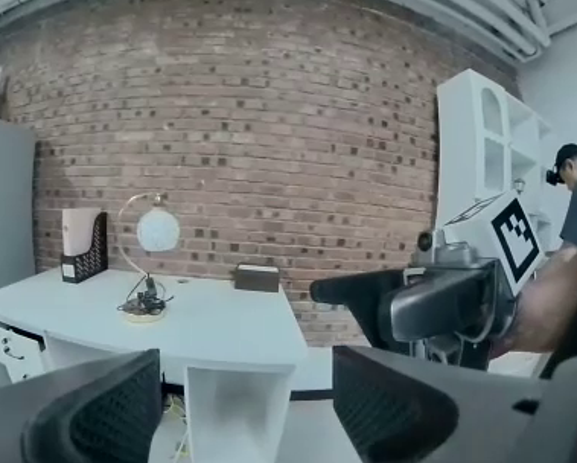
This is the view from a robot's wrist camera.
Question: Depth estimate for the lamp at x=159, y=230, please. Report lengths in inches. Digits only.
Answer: 22.7

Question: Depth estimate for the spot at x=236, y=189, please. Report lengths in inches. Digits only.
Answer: 41.1

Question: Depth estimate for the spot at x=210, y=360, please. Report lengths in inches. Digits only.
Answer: 19.7

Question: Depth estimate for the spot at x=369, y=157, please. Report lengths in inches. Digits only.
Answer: 45.2

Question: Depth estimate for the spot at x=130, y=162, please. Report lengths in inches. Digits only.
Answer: 36.5

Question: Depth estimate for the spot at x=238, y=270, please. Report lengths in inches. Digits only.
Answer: 38.4

